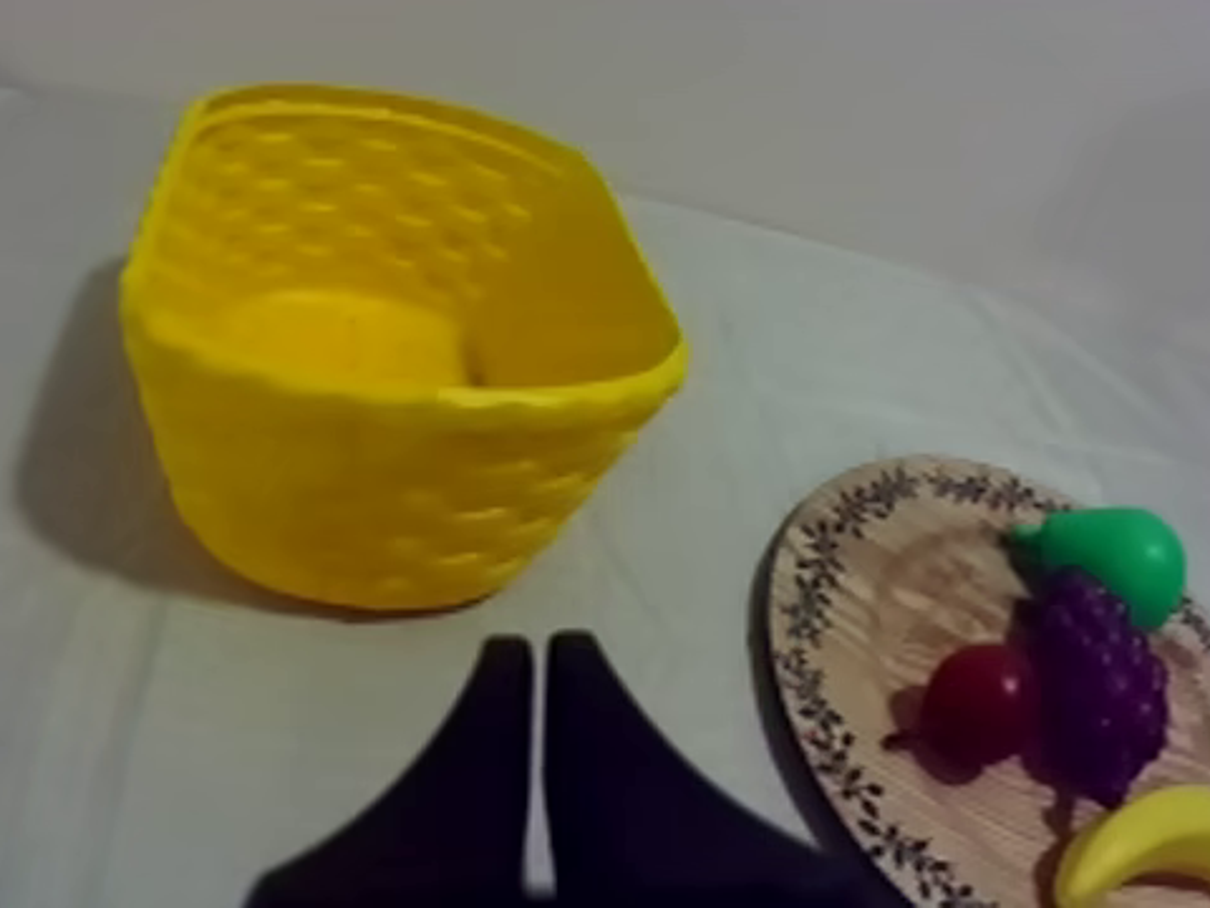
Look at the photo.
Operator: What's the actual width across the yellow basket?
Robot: My estimate is 6.8 inches.
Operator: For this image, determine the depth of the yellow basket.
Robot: Roughly 11.6 inches from the viewpoint.
